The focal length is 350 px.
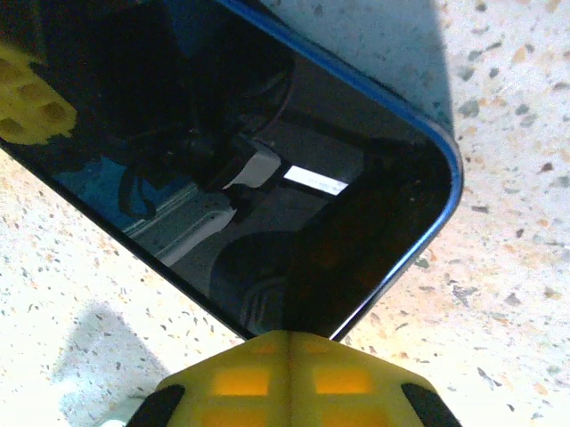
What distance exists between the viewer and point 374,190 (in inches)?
3.03

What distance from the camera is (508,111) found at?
0.07 metres

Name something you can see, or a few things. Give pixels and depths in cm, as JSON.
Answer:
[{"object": "blue-edged glossy black phone", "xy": [250, 151], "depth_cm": 8.5}]

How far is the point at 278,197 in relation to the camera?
0.09m

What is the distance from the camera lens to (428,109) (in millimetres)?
72

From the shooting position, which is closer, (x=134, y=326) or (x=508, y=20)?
(x=508, y=20)

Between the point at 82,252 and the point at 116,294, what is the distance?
0.76 inches

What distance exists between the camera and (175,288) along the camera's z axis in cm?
11.4

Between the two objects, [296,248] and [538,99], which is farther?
[296,248]

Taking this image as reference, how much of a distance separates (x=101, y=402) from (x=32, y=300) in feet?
0.17

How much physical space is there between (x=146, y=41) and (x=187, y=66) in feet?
0.04

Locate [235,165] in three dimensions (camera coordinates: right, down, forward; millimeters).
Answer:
(-13, -13, 88)

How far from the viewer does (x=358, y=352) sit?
0.247 ft

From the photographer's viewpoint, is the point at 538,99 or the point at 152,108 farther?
the point at 152,108

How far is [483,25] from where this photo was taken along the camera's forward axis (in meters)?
0.07

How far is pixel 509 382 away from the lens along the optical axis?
8.4 cm

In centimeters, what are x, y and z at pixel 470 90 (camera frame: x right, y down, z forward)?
(3.6, -2.5, 6.8)

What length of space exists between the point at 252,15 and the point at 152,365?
0.12 metres
